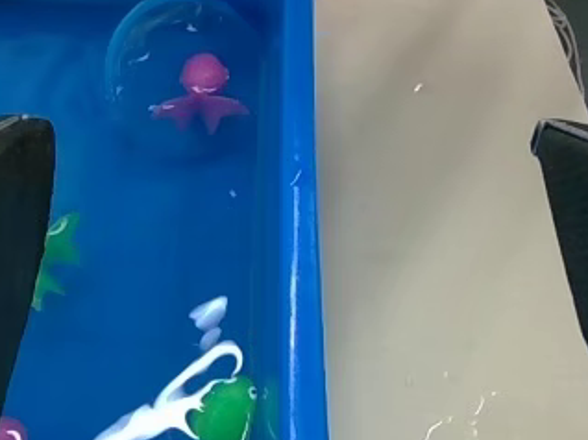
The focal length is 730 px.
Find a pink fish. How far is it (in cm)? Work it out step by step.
Location: (206, 76)
Opposite edges: (160, 117), (227, 81)
Size in the image = √((227 − 160)² + (117 − 81)²) = 76 px
Real size ≈ 3.1 cm
Depth = focal length × real size / size in the image = 730 × 3.1 / 76 = 29.8 cm
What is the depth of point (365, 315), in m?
0.248
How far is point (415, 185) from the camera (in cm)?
28.7
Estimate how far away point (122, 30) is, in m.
0.294
